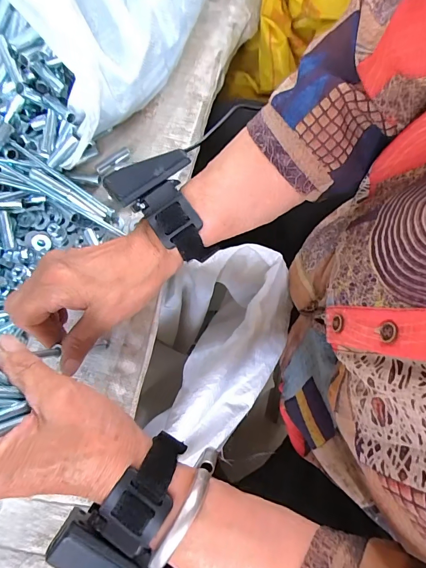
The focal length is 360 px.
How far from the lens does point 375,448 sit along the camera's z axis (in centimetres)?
22.0

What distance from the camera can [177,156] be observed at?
11.56 inches

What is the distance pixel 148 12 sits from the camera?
0.34 metres

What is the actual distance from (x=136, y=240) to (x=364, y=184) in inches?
7.42

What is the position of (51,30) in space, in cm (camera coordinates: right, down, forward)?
(-12.2, -19.1, 26.8)

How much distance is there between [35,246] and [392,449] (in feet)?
1.19

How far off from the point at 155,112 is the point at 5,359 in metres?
0.32

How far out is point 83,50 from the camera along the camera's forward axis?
0.978 ft

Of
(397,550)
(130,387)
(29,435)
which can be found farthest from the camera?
(130,387)

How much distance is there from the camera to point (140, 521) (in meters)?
0.21

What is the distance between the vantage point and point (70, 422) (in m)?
0.21

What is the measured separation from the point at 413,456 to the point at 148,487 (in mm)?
152

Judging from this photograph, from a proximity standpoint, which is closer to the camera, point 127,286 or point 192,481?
point 192,481

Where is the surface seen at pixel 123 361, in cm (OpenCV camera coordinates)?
(-8.9, 7.8, 35.4)

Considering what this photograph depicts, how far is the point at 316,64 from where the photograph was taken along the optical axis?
256 mm

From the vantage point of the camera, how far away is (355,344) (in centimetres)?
23.6

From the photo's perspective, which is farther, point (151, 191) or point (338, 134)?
point (151, 191)

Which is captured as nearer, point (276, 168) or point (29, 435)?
point (29, 435)

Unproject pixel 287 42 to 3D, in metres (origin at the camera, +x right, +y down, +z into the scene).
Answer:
(0.104, -0.336, 0.496)

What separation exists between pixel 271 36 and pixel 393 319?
45.6 centimetres

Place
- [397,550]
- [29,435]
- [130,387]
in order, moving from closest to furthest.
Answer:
[29,435] < [397,550] < [130,387]

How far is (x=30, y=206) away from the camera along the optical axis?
1.254 feet
